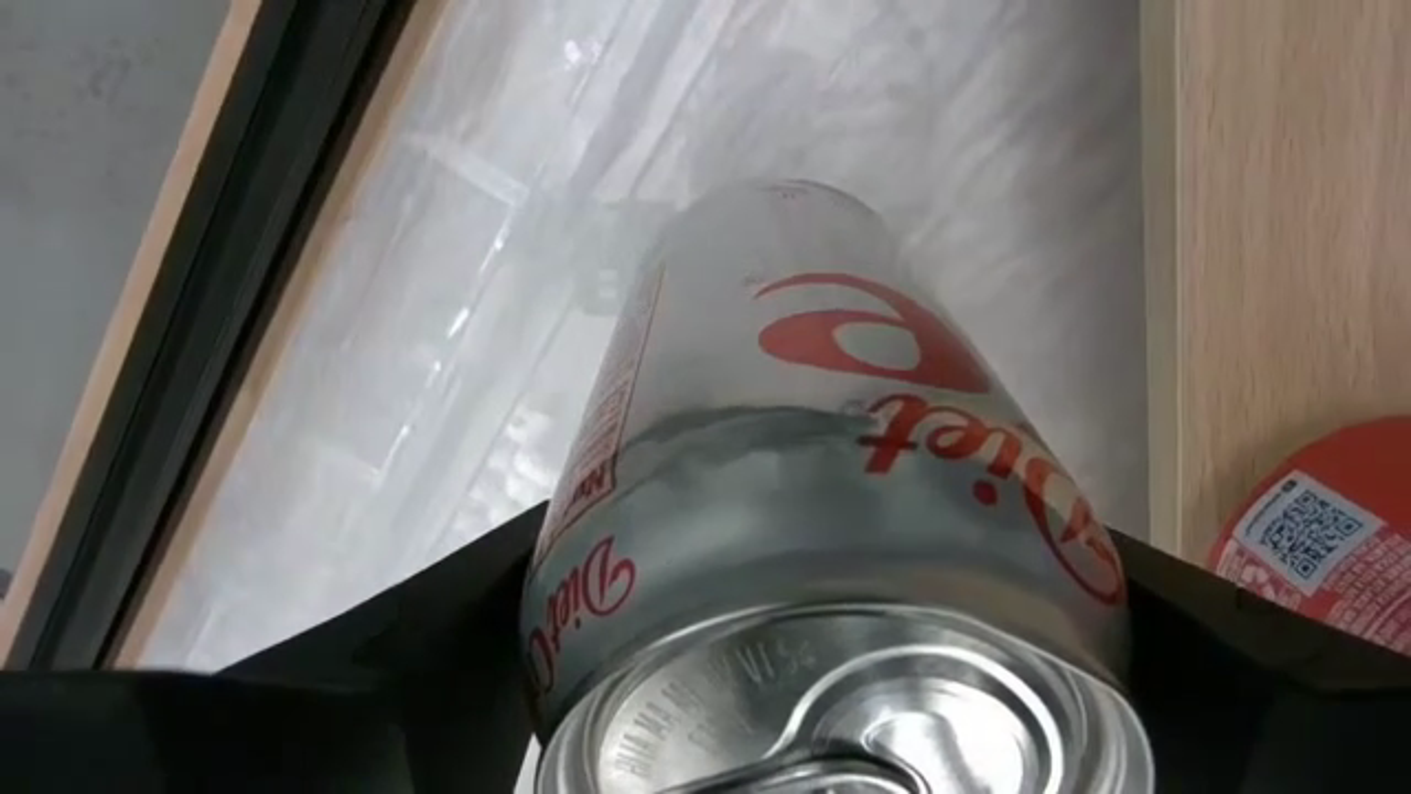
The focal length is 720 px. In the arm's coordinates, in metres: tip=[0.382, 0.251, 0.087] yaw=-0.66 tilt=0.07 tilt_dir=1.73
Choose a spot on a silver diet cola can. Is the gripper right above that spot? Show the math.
Silver diet cola can: pixel (838, 420)
Going straight down, the gripper lands at: (777, 528)
Error right in the image ≈ 0.005 m
Error up in the image ≈ 0.028 m
Image right, in the arm's axes = (cos(yaw), sin(yaw)) = (cos(-0.66), sin(-0.66)) = (0.790, -0.613)
Image up, in the arm's axes = (-sin(yaw), cos(yaw)) = (0.613, 0.790)
Move = error right × image right + error up × image up = 0.005 × (0.790, -0.613) + 0.028 × (0.613, 0.790) = (0.021, 0.019) m
New position = tip + move = (0.382, 0.251) + (0.021, 0.019) = (0.403, 0.270) m
Distance to move = √(0.021² + 0.019²) = 0.028 m
Lined up (within 0.02 m)? 0.028 ≥ 0.02, so no
